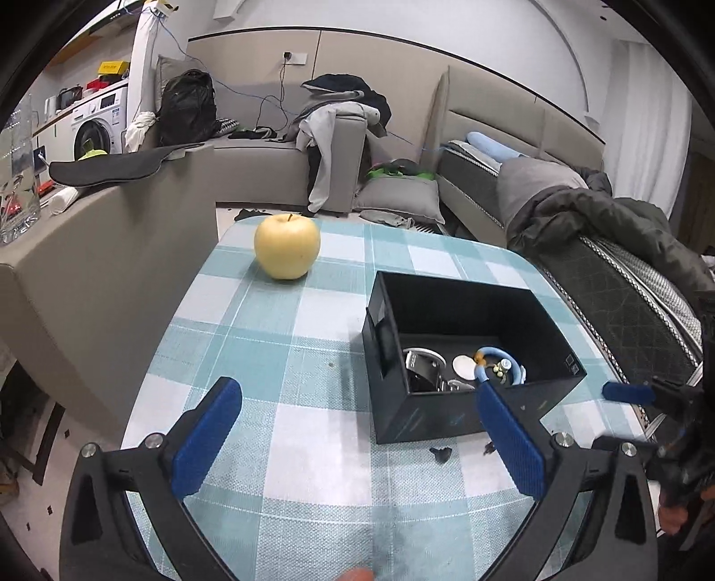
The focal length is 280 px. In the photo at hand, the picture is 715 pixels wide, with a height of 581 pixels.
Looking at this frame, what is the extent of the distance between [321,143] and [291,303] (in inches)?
40.08

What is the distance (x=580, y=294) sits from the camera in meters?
0.596

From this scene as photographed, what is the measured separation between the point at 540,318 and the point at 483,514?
190 millimetres

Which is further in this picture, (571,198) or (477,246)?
(571,198)

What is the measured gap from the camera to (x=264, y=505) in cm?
13.4

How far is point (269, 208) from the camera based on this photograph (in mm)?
1295

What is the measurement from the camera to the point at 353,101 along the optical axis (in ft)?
3.397

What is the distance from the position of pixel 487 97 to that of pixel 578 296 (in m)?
1.622

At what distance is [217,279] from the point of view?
0.962 ft

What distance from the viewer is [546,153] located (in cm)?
154.5

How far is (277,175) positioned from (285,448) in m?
1.255

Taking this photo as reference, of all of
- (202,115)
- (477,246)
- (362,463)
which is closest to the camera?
(362,463)

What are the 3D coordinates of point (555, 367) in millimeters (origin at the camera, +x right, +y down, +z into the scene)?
(186, 58, 204)

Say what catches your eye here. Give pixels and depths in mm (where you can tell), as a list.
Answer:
- black backpack [188, 107]: 929 mm
- open black box [447, 416]: 162 mm
- blue-checked tablecloth [291, 349]: 239 mm
- yellow apple [287, 246]: 270 mm
- silver watch band [422, 369]
- blue bangle [485, 355]

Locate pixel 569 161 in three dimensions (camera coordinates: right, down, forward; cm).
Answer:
(180.2, -121.5, 156.0)

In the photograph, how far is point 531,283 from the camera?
1.409ft

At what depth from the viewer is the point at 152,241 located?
0.809 ft

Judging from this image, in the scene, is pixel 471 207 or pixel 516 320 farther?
pixel 471 207
